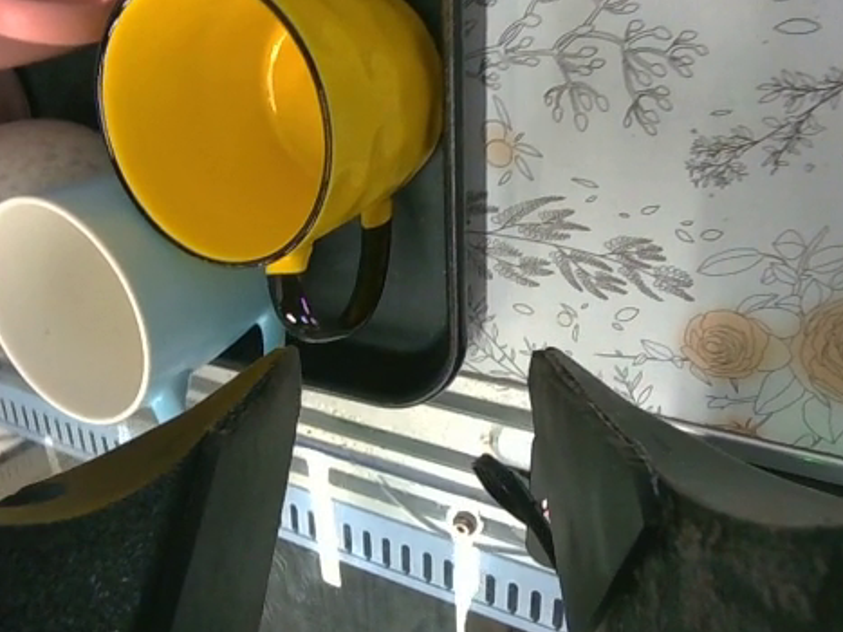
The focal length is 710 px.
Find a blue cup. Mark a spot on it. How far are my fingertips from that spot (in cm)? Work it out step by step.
Where the fingertips would meet: pixel (414, 353), depth: about 14.9 cm
Blue cup: pixel (105, 311), depth: about 27.9 cm
Forward = object depth - fingertip depth = 27.9 - 14.9 = 13.0 cm
Right of the fingertips: about -12.3 cm
Down from the fingertips: about 0.0 cm
Distance = sqrt(forward^2 + right^2 + down^2) = sqrt(13.0^2 + (-12.3)^2 + 0.0^2) = 17.9 cm
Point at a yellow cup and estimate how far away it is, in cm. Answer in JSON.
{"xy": [269, 94], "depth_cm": 28.4}
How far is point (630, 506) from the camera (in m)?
0.082
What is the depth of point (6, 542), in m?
0.047
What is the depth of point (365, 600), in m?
0.378
